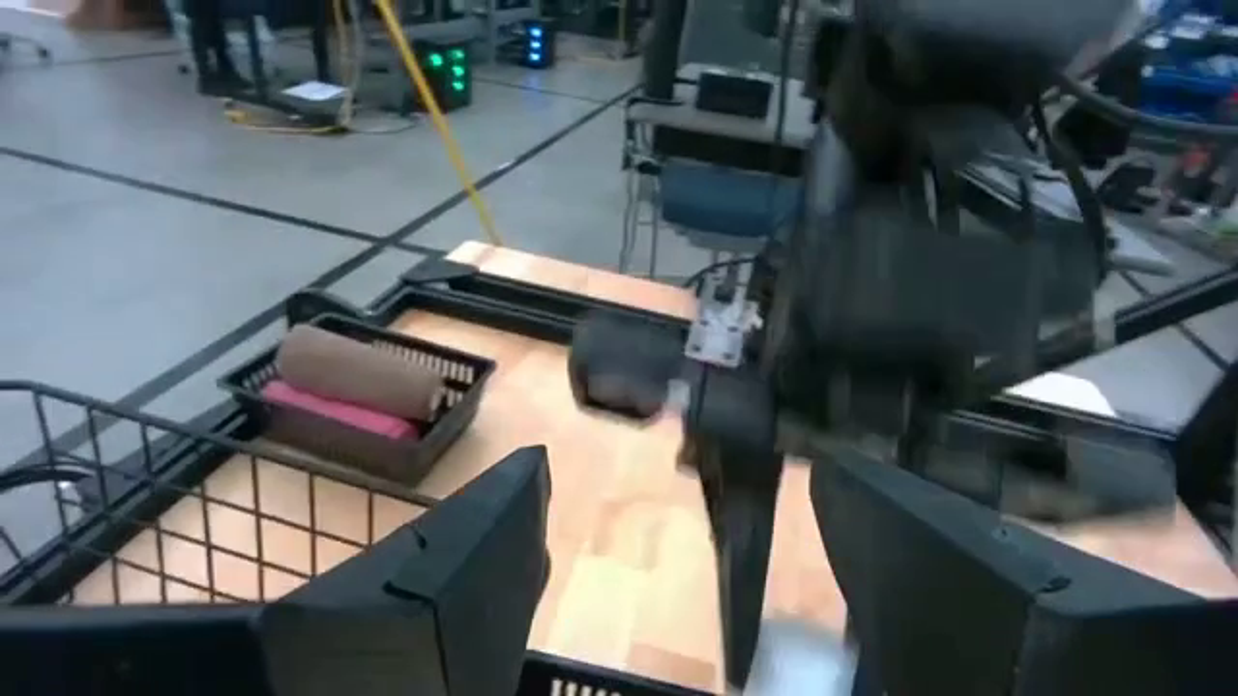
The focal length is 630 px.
Question: Assess: is the brown roll too wide for a finger spread of 6 cm?
Answer: No.

Question: Tell me the move, in the camera's own directions (left/right, up/down, forward/back), that brings the basket at (397,461) to where the brown roll at (337,368) is.
Answer: 4.1 cm to the left, 6.2 cm up, 0.2 cm forward.

